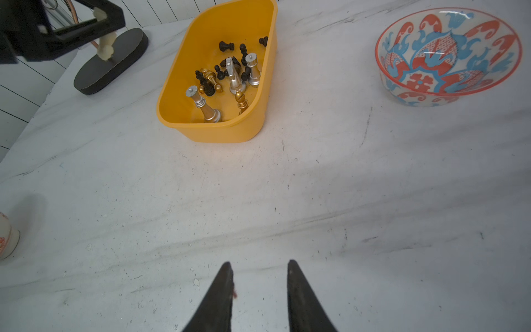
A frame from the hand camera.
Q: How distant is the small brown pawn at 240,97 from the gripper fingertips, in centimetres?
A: Something like 21.5 centimetres.
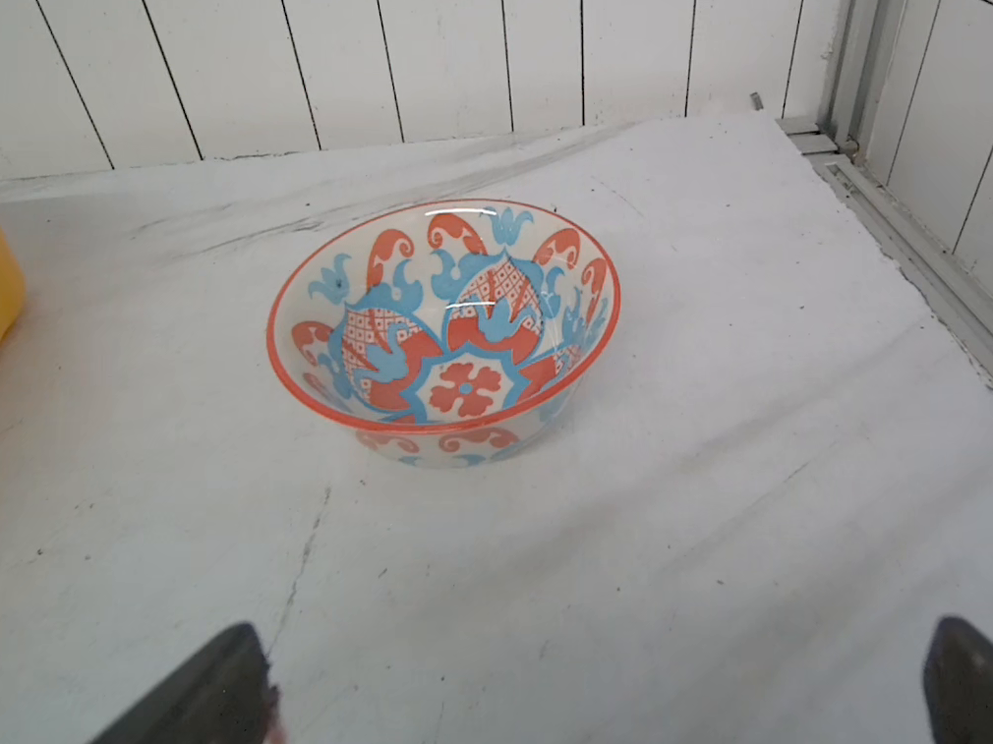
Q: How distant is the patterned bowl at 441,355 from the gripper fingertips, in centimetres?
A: Something like 19.4 centimetres.
